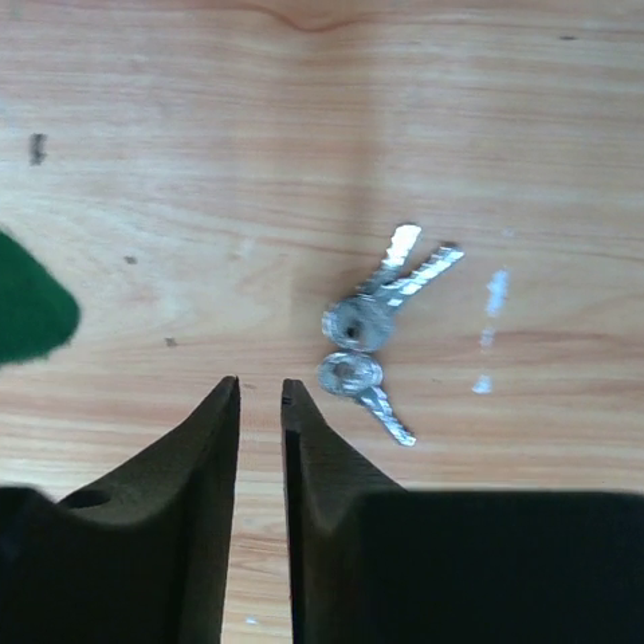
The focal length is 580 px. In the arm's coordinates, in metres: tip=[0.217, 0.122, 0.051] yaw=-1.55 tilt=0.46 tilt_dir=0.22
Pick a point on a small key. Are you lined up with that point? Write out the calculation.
Small key: pixel (348, 369)
Going straight down, the gripper lands at: (278, 332)
Offset right in the image ≈ 0.023 m
Offset up in the image ≈ -0.011 m
Image right, in the arm's axes = (cos(yaw), sin(yaw)) = (cos(-1.55), sin(-1.55)) = (0.021, -1.000)
Image up, in the arm's axes = (-sin(yaw), cos(yaw)) = (1.000, 0.021)
Move = offset right × image right + offset up × image up = 0.023 × (0.021, -1.000) + (-0.011) × (1.000, 0.021) = (-0.011, -0.023) m
Target = tip + move = (0.217, 0.122) + (-0.011, -0.023) = (0.206, 0.099) m
Distance to move = √((-0.011)² + (-0.023)²) = 0.025 m
Lined up (within 0.02 m)? 0.025 ≥ 0.02, so no
